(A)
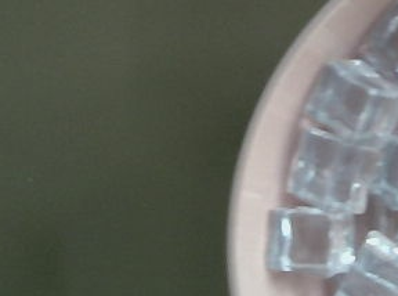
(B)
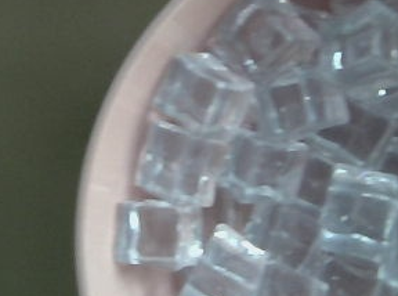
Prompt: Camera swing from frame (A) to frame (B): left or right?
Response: right

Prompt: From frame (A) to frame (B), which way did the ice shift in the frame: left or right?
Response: left

